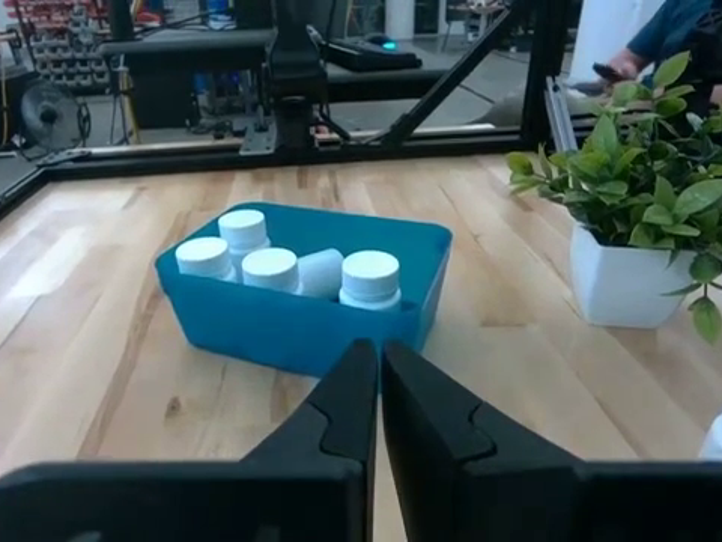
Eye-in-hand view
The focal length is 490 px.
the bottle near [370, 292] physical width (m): 0.035
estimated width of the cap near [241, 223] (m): 0.033
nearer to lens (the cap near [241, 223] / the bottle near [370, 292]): bottle
